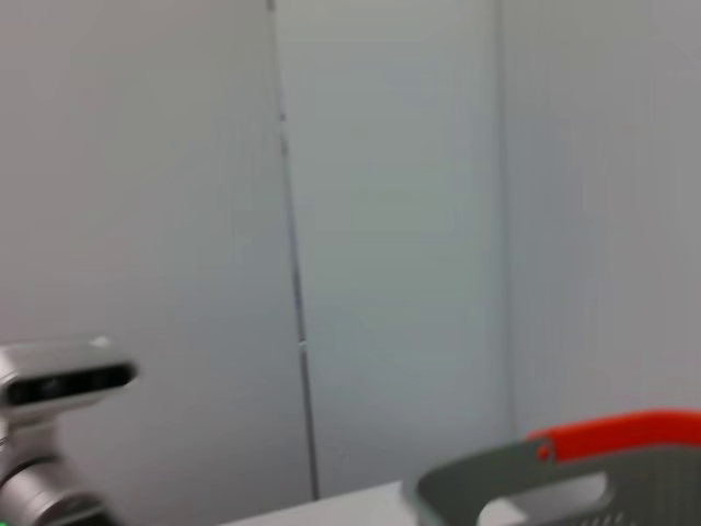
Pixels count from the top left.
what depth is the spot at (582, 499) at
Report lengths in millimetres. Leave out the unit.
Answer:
757
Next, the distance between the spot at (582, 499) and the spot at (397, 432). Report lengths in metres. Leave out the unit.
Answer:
0.25
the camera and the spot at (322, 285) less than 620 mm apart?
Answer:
nope
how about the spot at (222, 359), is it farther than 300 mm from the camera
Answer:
yep
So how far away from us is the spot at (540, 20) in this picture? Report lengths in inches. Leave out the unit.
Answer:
30
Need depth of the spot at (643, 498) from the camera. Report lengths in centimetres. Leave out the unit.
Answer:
49
